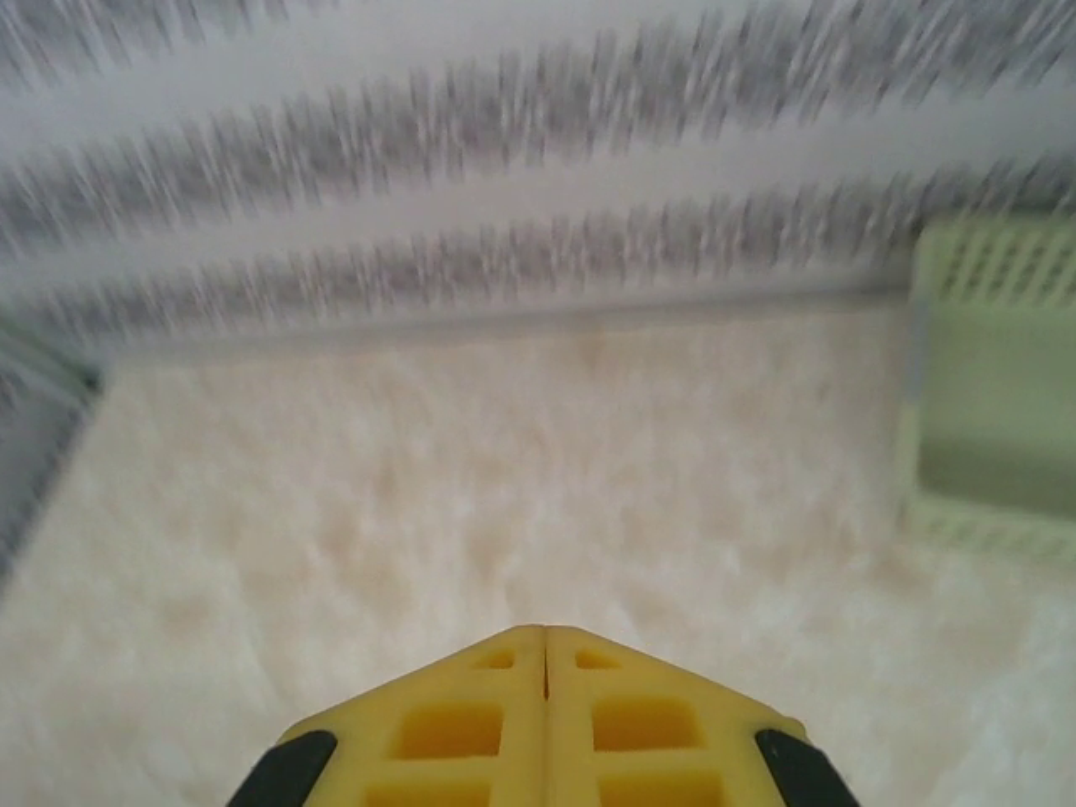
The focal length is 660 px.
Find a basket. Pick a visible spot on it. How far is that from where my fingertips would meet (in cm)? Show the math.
Where the fingertips would meet: pixel (542, 660), depth ≈ 9.3 cm
Basket: pixel (992, 422), depth ≈ 44.2 cm
Forward = object depth - fingertip depth = 44.2 - 9.3 = 34.9 cm
Right of the fingertips ≈ 30.6 cm
Down from the fingertips ≈ -2.7 cm
Total distance = √(forward² + right² + down²) = √(34.9² + 30.6² + (-2.7)²) = 46.5 cm
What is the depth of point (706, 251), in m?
0.514
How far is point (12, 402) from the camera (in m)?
0.703
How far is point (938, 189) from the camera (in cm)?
44.3
